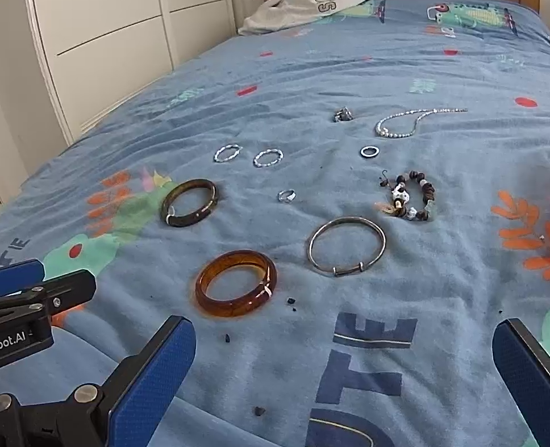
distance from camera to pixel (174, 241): 14.8 inches.
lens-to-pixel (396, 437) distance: 7.2 inches.
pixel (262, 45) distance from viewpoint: 45.1 inches.
